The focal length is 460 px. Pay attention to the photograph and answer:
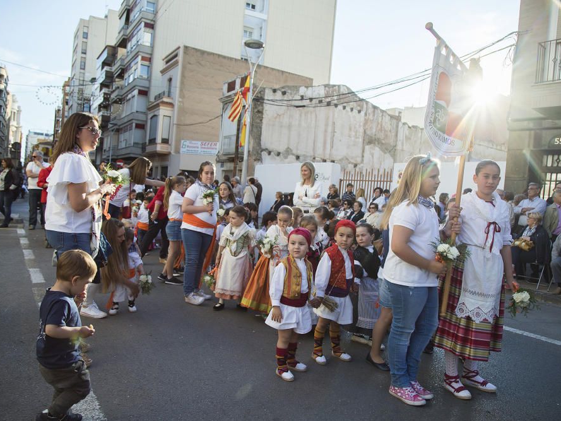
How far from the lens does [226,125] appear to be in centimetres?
3155

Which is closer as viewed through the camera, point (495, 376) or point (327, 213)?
point (495, 376)

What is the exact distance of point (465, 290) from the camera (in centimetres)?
392

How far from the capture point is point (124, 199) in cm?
892

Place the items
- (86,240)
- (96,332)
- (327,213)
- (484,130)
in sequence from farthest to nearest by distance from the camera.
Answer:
(484,130), (327,213), (96,332), (86,240)

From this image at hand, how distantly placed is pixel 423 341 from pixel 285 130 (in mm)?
25237

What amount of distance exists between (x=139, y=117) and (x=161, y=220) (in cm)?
3667

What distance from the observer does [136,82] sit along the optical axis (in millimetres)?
42742

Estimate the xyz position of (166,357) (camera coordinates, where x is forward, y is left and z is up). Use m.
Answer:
(4.41, 1.08, -1.40)

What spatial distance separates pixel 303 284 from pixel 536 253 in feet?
24.5

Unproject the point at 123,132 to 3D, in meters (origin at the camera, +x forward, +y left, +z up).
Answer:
(48.75, 16.58, 8.26)

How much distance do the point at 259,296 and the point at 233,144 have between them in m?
25.1

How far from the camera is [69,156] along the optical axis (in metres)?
3.81

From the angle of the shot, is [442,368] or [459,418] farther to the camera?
[442,368]

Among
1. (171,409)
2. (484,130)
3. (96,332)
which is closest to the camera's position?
(171,409)

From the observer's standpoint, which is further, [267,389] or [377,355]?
[377,355]

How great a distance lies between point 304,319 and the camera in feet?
13.7

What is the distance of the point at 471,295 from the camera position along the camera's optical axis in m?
3.88

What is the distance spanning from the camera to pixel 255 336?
526 cm

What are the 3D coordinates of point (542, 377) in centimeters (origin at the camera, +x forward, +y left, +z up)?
(448, -257, -164)

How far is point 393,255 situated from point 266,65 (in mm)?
40313

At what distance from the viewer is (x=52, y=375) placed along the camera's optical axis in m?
2.85

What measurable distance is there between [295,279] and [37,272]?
5399 mm
